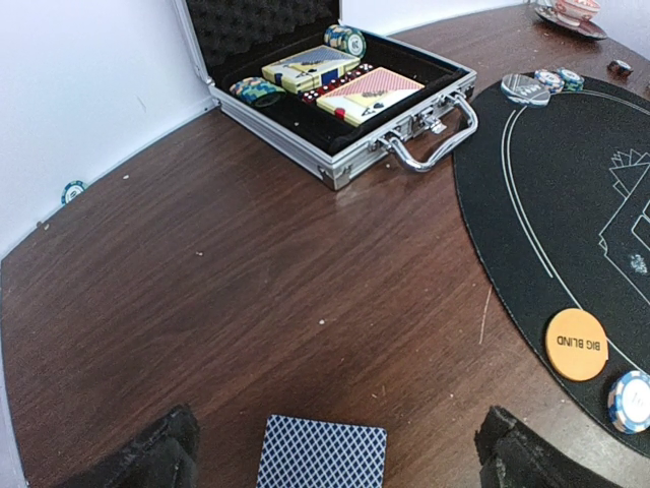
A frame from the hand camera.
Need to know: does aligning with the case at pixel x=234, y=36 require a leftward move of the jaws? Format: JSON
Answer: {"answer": true}
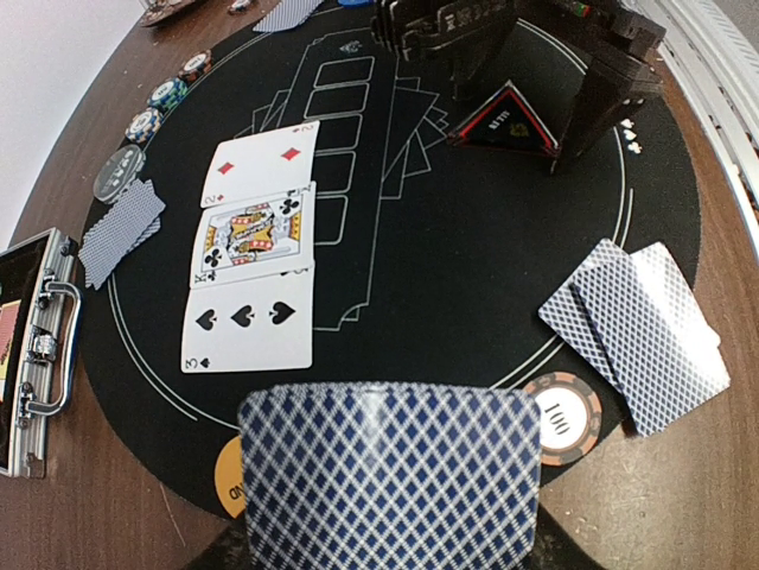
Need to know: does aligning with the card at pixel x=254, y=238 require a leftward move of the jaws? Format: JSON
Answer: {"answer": true}
